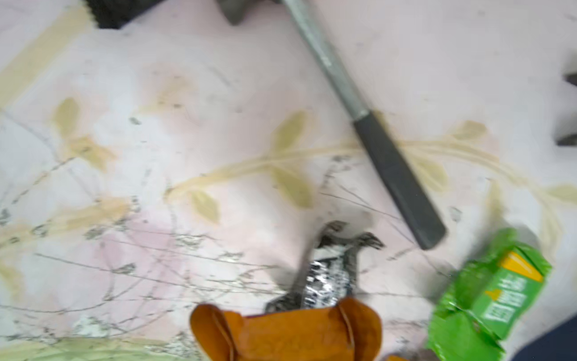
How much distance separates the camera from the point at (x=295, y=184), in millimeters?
168 mm

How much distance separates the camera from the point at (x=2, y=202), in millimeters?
161 mm

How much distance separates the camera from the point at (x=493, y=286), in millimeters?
161 mm

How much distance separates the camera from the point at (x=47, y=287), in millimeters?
168 mm

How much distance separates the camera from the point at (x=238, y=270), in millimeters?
172 mm

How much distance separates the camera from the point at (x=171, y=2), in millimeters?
153 mm

